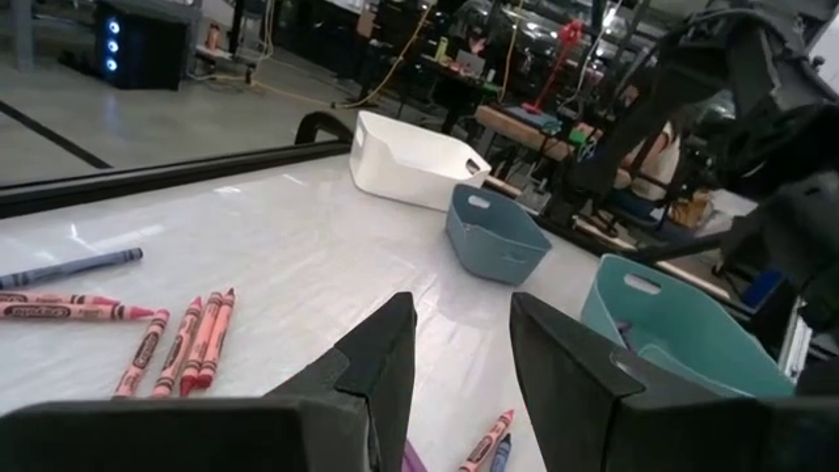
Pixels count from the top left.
[INFO] lateral correction for the red crayon at (223,321): left
[INFO] lateral correction for the pink crayon at (129,382): left
[INFO] lateral correction for the blue-grey crayon at (54,273): left
[INFO] Up/down (gripper camera) from the gripper axis to the pink crayon at (129,382): down
[INFO] forward distance from the jaw tips along the tool axis to the blue-grey crayon at (54,273): 5.8 inches
